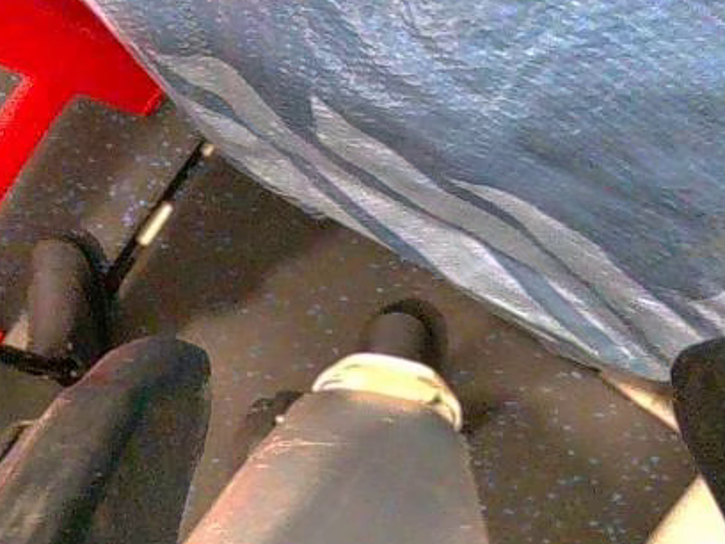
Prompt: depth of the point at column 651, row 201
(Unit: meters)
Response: 0.157

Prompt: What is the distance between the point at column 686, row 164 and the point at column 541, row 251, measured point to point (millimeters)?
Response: 113

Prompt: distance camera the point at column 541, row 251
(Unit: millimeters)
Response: 251

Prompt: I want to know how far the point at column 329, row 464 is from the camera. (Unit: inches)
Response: 6.3

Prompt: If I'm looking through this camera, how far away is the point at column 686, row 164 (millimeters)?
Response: 139

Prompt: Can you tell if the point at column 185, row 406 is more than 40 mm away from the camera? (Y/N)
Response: Y

